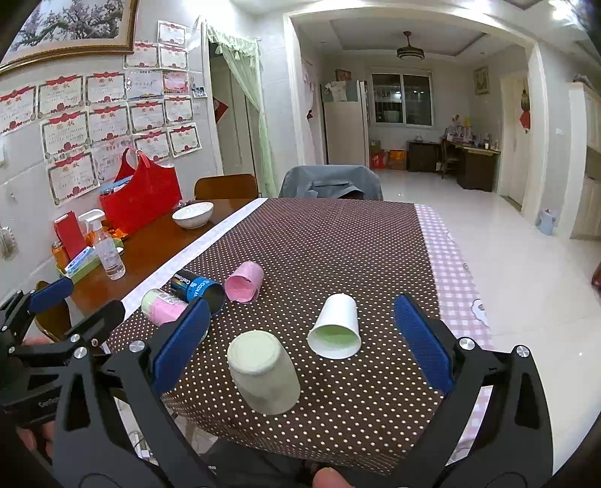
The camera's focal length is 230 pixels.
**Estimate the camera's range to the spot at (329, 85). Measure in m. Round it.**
around 3.3 m

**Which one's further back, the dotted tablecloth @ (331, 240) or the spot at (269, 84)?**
the spot at (269, 84)

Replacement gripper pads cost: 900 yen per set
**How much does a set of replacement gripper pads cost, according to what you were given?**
A set of replacement gripper pads costs 900 yen.

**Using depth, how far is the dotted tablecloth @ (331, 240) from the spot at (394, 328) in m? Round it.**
around 0.3 m

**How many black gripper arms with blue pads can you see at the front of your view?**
Two gripper arms

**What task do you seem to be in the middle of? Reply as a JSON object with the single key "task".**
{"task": "handling or tidying the cups on the table"}

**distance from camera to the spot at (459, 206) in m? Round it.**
around 2.5 m

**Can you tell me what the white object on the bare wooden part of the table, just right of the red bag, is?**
It is a white bowl.

